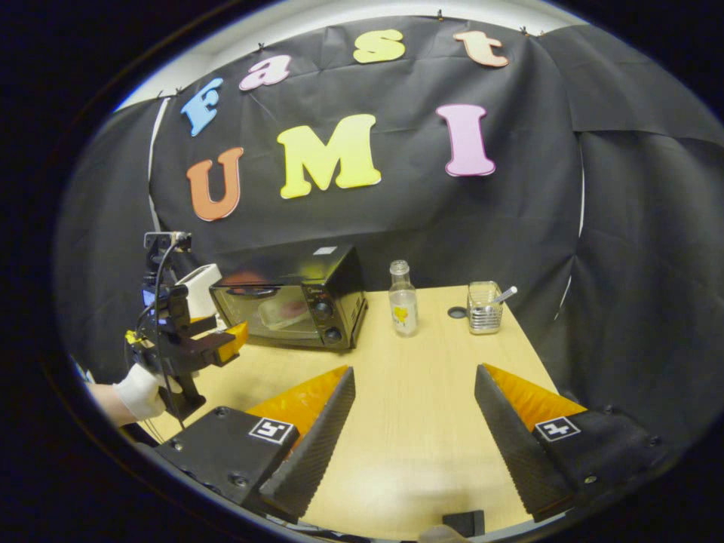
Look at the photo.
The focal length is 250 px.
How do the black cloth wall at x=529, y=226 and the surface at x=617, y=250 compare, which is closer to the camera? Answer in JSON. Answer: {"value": "surface at x=617, y=250"}
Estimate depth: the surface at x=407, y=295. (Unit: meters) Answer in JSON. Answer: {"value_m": 0.494}
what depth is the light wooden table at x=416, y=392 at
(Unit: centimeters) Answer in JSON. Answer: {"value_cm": 36.4}
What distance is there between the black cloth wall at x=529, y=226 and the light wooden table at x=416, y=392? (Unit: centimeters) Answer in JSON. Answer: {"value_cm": 71.5}
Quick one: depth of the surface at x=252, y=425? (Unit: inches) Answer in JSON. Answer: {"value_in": 2.7}
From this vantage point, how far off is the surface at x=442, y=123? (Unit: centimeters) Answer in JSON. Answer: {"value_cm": 61.2}
